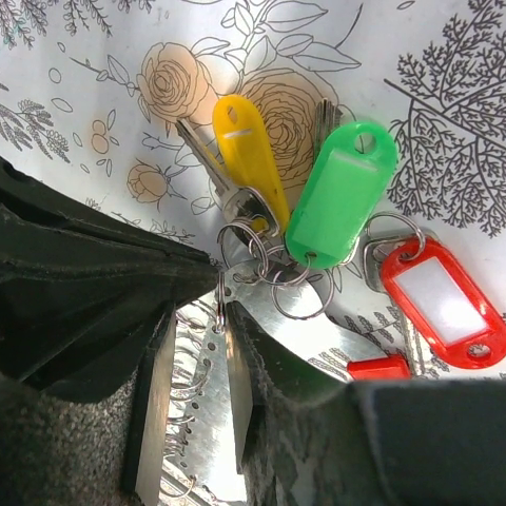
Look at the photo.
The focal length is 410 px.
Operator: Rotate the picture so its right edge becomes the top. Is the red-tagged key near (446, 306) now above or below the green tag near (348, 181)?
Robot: above
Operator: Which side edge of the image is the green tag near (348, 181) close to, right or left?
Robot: right
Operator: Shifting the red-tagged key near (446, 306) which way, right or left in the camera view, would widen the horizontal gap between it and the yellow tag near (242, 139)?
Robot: right
